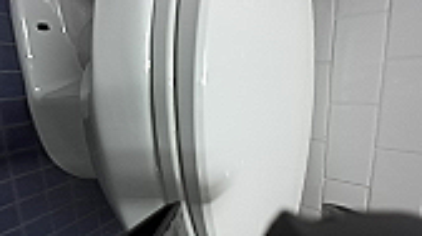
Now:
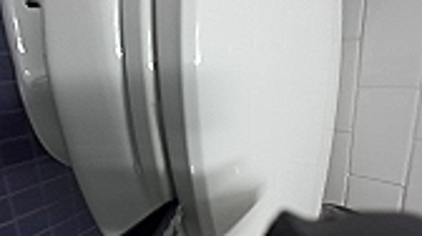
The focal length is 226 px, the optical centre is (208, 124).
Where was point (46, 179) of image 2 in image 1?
[51, 186]
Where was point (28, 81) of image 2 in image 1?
[38, 96]
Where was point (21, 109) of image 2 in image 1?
[29, 121]
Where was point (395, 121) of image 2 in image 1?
[360, 132]
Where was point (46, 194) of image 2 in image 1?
[50, 200]
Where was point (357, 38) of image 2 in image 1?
[328, 61]
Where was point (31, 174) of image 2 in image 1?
[37, 181]
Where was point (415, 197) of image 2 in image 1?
[378, 196]
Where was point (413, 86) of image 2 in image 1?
[373, 103]
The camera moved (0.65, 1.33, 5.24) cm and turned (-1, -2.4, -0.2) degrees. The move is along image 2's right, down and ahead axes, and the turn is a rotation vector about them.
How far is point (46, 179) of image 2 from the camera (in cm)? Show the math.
Same point in image 1: (51, 186)
Lens distortion: small
Without the rotation = (51, 186) rotated by (1, 2.4, 0.2) degrees = (65, 180)
Shift in x = 65 - 46 = 19 px
Pixels from centre = 65 - 208 = -143 px
Depth = (focal length * move right - pixels from centre * move ahead) / shift = (226 * 0.65 - (-143) * 5.24) / 19 = (146.9 - (-749.32)) / 19 = 896.22 / 19 = 47.2 cm
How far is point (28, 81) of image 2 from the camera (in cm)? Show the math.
Same point in image 1: (38, 96)
Lens distortion: small
Without the rotation = (38, 96) rotated by (1, 2.4, 0.2) degrees = (52, 92)
Shift in x = 52 - 28 = 24 px
Pixels from centre = 52 - 208 = -156 px
Depth = (focal length * move right - pixels from centre * move ahead) / shift = (226 * 0.65 - (-156) * 5.24) / 24 = (146.9 - (-817.44)) / 24 = 964.34 / 24 = 40.2 cm
